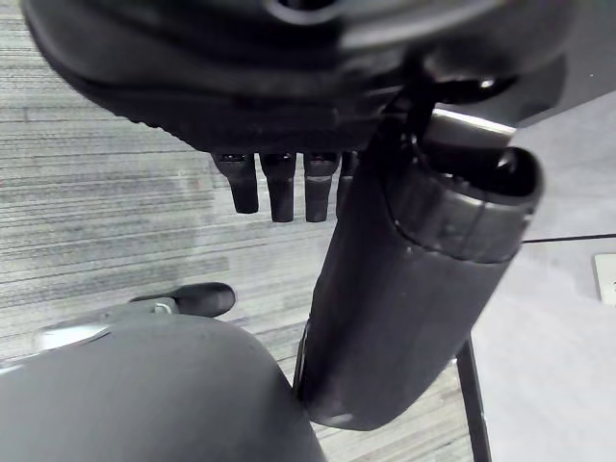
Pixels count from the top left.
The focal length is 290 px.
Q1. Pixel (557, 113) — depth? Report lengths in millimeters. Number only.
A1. 509

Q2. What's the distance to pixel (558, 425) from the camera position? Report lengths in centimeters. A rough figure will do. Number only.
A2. 61

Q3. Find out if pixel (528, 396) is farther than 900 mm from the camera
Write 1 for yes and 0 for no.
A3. 0

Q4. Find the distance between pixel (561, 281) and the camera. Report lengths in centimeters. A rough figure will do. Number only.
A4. 55

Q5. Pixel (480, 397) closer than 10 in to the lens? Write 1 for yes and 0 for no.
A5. 0

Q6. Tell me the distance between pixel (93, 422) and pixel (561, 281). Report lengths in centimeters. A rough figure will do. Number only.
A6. 70

